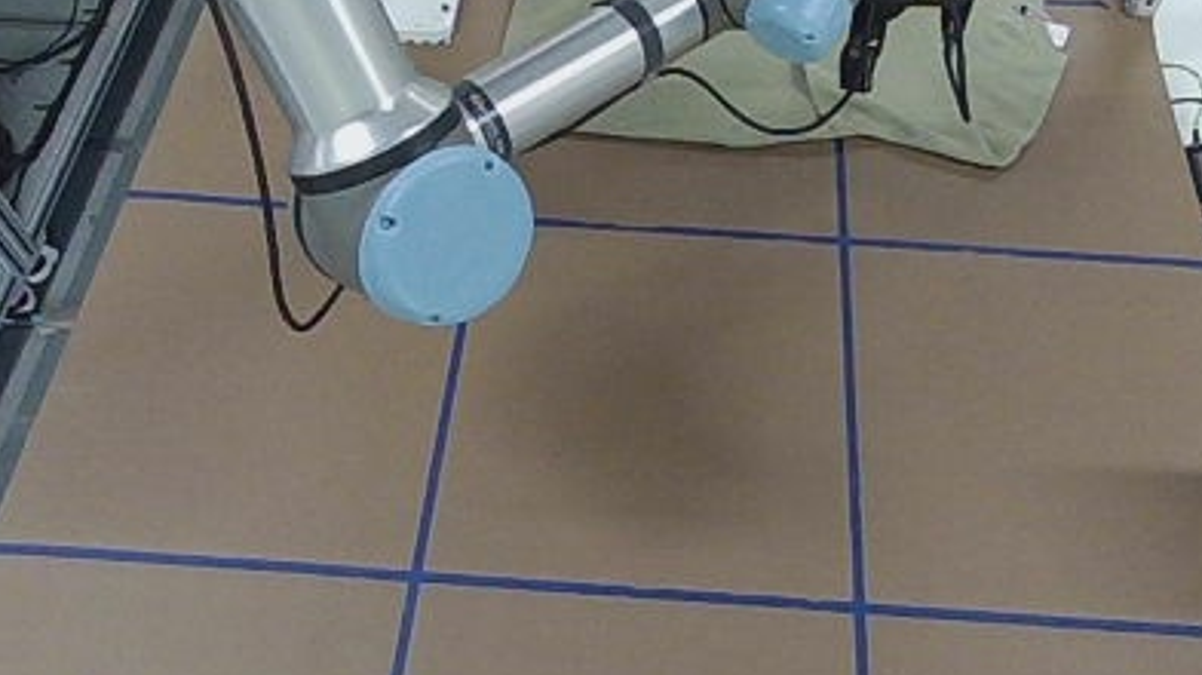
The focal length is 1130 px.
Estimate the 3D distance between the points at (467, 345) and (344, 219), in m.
0.476
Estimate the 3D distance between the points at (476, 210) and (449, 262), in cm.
3.7
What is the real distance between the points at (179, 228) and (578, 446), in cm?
51.2
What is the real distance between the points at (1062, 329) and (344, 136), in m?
0.803
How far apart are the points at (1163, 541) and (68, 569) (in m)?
0.996
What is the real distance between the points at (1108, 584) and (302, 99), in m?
0.809
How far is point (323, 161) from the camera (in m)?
0.682
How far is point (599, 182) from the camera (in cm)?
127.8
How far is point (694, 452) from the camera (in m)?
1.089
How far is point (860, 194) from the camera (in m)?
1.271
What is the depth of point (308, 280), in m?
1.201
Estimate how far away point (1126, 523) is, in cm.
105.0
